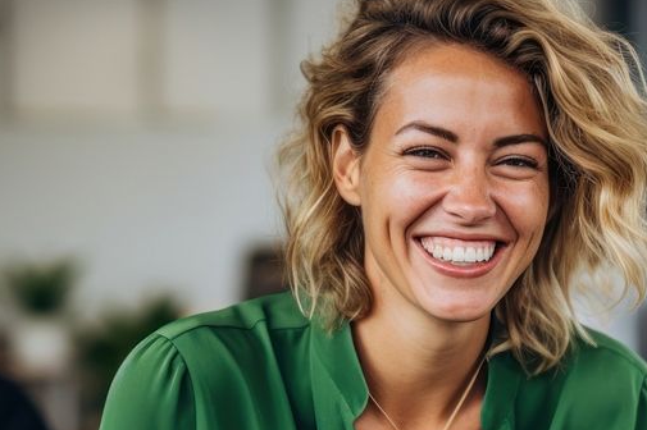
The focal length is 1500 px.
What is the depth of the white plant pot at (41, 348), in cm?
653.5
